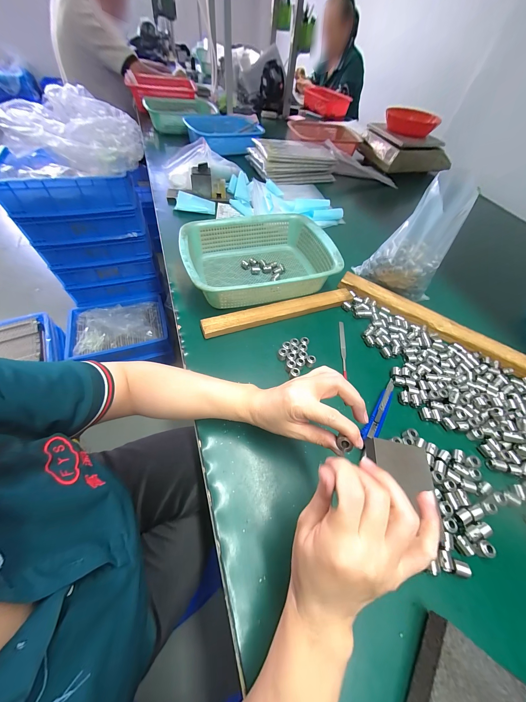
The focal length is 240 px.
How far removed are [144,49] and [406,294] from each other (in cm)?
236.9

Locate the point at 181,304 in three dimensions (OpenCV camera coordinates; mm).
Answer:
(-156, -89, 454)

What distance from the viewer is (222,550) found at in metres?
0.258

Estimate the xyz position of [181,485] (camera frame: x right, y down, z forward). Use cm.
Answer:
(-12.2, 20.0, 35.5)

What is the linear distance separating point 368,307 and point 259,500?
0.402m

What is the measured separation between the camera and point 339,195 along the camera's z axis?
89.4 cm

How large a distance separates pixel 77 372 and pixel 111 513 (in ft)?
0.501

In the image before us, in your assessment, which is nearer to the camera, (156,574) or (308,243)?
(156,574)

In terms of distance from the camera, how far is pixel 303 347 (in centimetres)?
41.1

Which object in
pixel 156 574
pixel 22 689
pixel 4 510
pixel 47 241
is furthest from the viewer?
pixel 47 241

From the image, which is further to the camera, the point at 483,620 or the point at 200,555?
the point at 200,555

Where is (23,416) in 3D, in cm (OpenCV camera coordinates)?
(-20.5, 5.6, 20.3)

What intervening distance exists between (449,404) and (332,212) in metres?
0.590

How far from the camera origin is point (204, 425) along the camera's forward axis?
33.4cm

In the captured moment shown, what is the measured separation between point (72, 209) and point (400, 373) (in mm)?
1071

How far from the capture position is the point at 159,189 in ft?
2.196

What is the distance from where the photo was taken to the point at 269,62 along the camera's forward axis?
3.469 ft

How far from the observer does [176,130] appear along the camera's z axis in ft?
2.880

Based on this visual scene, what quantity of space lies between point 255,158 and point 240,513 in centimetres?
98.8

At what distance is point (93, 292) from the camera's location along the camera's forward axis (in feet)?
3.386

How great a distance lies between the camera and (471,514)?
0.290m

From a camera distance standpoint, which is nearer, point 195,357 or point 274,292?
point 195,357

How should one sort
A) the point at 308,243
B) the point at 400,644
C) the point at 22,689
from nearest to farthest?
1. the point at 22,689
2. the point at 400,644
3. the point at 308,243
